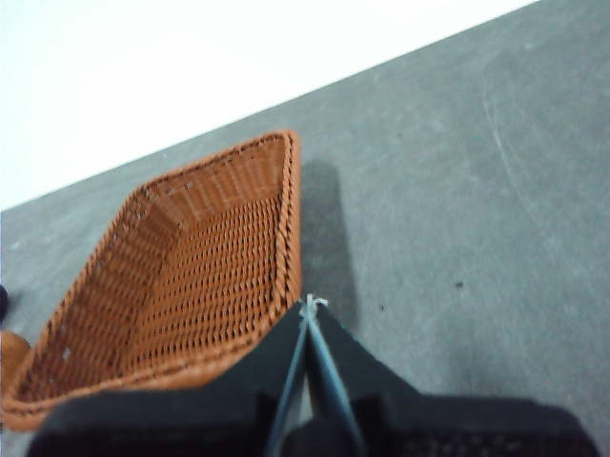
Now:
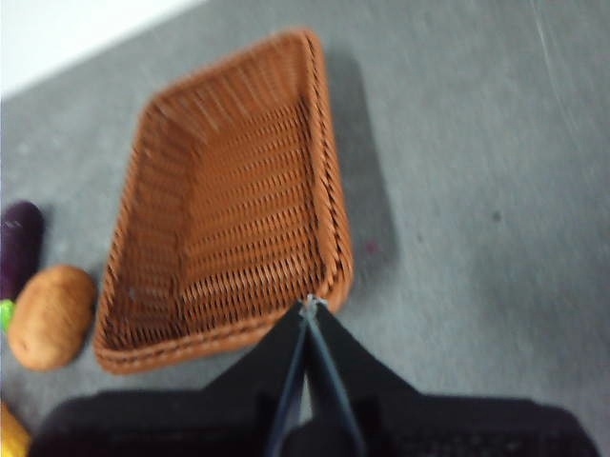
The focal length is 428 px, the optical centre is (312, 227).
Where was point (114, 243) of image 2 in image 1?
[64, 301]
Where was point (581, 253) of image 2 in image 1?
[548, 316]
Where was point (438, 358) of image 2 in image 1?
hidden
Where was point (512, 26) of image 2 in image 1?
[472, 138]
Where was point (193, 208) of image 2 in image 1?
[157, 285]
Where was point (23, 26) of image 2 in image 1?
[48, 141]
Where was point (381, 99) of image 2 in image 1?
[354, 193]
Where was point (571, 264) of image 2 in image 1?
[538, 326]
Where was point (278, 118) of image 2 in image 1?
[257, 209]
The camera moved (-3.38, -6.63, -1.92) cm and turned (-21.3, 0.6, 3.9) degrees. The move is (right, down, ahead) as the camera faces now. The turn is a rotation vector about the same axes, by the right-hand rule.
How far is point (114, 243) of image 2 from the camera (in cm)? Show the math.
Match in image 1: (64, 301)
Lens distortion: small
With the camera's turn undone = (64, 301) rotated by (21.3, -0.6, -3.9) degrees = (59, 157)
Shift in y = 157 - 243 = -86 px
Pixels from centre = 157 - 227 = -70 px
Depth = (focal length * move down - pixels from centre * move ahead) / shift = (428 * (-6.63) - (-70) * (-1.92)) / (-86) = (-2837.64 - 134.4) / (-86) = -2972.04 / (-86) = 34.6 cm
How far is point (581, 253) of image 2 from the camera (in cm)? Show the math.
Match in image 1: (548, 316)
Lens distortion: small
With the camera's turn undone = (548, 316) rotated by (21.3, -0.6, -3.9) degrees = (542, 139)
Shift in y = 139 - 253 = -114 px
Pixels from centre = 139 - 227 = -88 px
Depth = (focal length * move down - pixels from centre * move ahead) / shift = (428 * (-6.63) - (-88) * (-1.92)) / (-114) = (-2837.64 - 168.96) / (-114) = -3006.6 / (-114) = 26.4 cm
